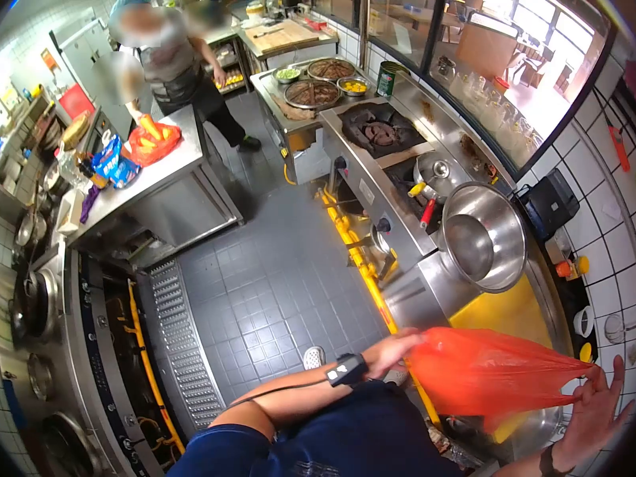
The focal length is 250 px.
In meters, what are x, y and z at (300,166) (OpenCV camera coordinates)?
(-0.092, -0.378, 1.246)

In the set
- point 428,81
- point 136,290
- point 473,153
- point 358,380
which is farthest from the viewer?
point 136,290

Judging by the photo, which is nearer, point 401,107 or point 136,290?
point 401,107

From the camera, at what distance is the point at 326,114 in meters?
0.956

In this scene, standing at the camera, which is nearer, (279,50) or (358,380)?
(358,380)

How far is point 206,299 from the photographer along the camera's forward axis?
142.0cm

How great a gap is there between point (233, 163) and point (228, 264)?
33.66 inches

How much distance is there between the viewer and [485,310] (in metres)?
0.631

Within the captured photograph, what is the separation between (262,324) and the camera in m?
1.363

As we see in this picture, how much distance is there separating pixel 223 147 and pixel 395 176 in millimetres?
1717

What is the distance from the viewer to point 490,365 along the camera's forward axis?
0.909 ft

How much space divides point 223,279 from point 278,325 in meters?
0.462

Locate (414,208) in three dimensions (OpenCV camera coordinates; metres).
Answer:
(0.332, -0.103, 0.789)

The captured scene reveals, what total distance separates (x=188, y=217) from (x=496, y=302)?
215.9cm

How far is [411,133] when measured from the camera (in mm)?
925

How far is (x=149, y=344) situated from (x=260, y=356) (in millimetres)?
821

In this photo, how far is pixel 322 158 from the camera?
1.234m

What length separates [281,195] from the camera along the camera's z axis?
1.746m

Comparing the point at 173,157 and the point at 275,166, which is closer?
the point at 173,157

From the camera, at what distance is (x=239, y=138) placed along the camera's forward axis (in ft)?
5.870

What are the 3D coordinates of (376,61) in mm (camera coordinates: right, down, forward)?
(359, -1051, 1149)

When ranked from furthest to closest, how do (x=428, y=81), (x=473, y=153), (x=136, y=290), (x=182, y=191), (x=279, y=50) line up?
(x=182, y=191)
(x=136, y=290)
(x=279, y=50)
(x=428, y=81)
(x=473, y=153)

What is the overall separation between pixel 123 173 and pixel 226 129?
2.900 ft
